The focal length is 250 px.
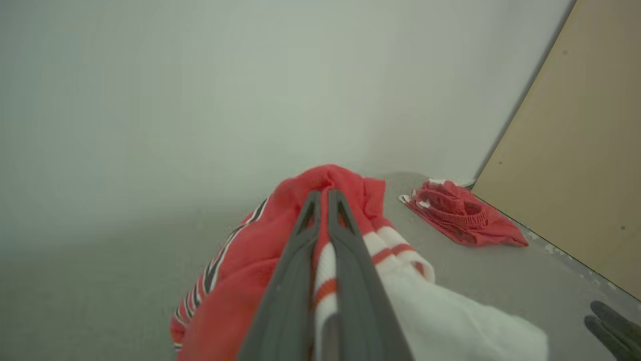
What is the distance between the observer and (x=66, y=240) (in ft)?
0.77

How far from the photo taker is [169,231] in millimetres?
270

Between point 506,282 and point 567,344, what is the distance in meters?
0.09

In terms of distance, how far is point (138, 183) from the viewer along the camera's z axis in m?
0.40

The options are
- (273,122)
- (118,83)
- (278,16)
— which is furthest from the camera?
(273,122)

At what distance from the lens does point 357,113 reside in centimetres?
59.8

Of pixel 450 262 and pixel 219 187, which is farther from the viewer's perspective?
pixel 219 187

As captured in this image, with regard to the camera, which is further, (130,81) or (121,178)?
(121,178)

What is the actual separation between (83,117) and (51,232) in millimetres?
165

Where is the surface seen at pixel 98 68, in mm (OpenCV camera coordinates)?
(-286, -159, 296)

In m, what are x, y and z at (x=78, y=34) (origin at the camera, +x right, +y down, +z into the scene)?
(-0.290, -0.188, 0.270)

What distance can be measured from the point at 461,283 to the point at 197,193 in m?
0.46

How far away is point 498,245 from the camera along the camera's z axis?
0.39m

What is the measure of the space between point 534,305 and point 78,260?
1.708ft

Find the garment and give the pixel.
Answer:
(236, 260)

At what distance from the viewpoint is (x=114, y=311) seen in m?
0.19

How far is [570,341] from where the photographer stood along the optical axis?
0.27 meters

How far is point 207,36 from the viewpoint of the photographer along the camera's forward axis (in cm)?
34.7
